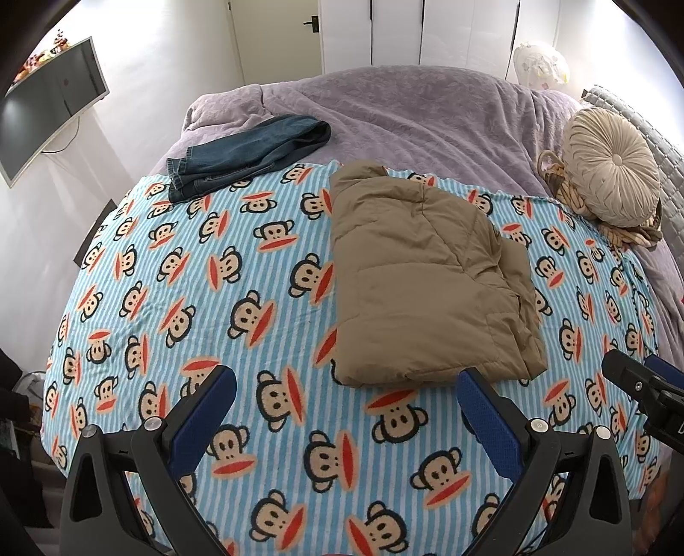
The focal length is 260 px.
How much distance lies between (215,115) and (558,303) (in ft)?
3.814

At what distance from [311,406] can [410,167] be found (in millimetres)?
577

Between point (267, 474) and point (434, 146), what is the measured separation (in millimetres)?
840

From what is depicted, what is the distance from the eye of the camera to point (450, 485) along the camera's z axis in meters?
0.257

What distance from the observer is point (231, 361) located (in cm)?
35.2

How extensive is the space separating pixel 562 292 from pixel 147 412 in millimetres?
791

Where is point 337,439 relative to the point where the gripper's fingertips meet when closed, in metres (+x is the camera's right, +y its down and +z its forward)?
(-0.008, 0.155, 0.171)

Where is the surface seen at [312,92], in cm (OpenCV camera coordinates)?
(-11.1, -71.3, 74.4)

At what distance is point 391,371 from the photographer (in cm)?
28.0

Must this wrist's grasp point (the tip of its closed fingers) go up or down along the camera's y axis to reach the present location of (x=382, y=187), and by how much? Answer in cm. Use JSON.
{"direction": "up", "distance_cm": 20.1}

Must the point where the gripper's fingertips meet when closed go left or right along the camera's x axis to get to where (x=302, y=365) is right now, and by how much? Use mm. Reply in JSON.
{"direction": "left", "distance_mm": 57}

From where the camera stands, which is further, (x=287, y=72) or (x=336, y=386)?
(x=287, y=72)

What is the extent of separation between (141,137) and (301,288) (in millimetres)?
1720

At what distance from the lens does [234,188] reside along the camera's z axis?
545 mm

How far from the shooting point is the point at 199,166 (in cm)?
52.2

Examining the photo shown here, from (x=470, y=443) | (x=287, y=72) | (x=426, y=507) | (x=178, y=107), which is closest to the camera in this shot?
(x=426, y=507)

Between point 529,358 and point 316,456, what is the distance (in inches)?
11.67

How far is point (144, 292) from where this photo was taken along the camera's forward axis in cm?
40.9

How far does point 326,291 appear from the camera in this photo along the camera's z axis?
0.411m

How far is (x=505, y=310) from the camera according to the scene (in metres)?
0.276

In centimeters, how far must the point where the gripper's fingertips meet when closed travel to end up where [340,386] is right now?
22.8

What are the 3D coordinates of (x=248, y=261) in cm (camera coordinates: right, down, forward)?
(-16.5, -5.1, 43.4)

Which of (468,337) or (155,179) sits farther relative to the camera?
(155,179)

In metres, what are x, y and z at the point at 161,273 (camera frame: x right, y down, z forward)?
(-0.355, -0.036, 0.425)

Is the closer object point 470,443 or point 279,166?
point 470,443

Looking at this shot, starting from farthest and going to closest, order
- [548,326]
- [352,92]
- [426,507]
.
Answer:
1. [352,92]
2. [548,326]
3. [426,507]

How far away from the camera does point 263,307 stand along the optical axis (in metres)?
0.395
